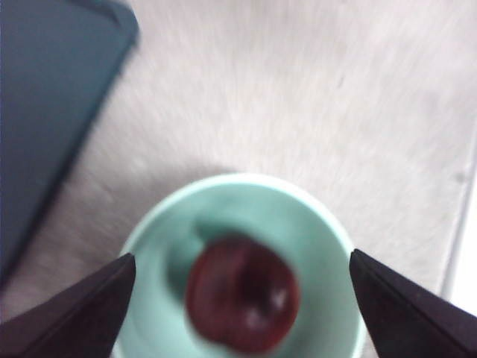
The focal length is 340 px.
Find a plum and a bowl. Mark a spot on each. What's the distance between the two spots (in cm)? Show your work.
Plum: pixel (243, 294), depth ≈ 15.7 cm
Bowl: pixel (324, 231), depth ≈ 17.3 cm
Offset in the image plane ≈ 4.9 cm
Depth offset = 17.3 - 15.7 = 1.6 cm
Total distance = √(offset in the image plane² + depth offset²) = √(4.9² + 1.6²) = 5.2 cm
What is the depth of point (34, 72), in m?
0.230
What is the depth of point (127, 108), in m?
0.233
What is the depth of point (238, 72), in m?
0.244
